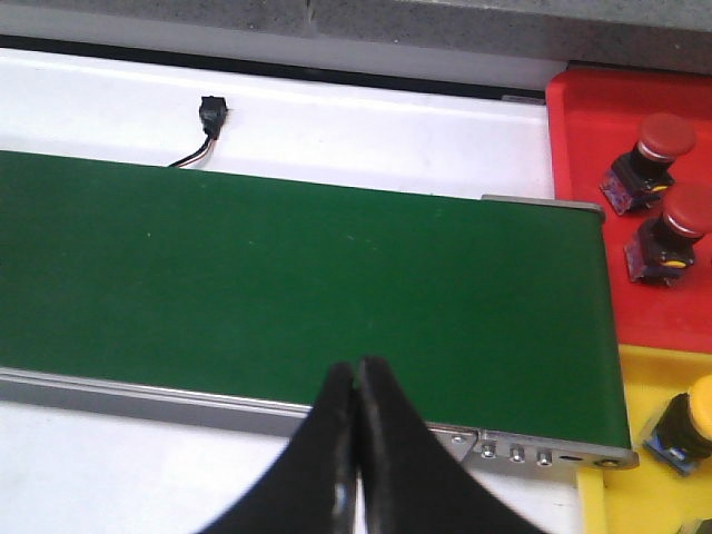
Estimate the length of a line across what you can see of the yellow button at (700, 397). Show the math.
Physical span ≈ 2.7 cm
Endpoints: (700, 378), (700, 433)
Span in the image = 433 − 378 = 55 px
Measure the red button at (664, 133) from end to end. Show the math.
Physical span ≈ 3.7 cm
Endpoints: (641, 122), (692, 147)
Span in the image = √((692 − 641)² + (147 − 122)²) = 57 px
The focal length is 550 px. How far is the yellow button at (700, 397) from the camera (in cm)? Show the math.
Distance = focal length × physical span ÷ span in the image = 550 × 2.7 ÷ 55 = 27.0 cm
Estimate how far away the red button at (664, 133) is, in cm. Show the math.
Distance = focal length × physical span ÷ span in the image = 550 × 3.7 ÷ 57 = 35.7 cm
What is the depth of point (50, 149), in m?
0.470
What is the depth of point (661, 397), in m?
0.355
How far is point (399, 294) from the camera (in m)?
0.321
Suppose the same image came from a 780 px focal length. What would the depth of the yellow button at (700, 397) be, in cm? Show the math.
Distance = focal length × physical span ÷ span in the image = 780 × 2.7 ÷ 55 = 38.3 cm
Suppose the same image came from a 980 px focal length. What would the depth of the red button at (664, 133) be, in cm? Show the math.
Distance = focal length × physical span ÷ span in the image = 980 × 3.7 ÷ 57 = 63.6 cm
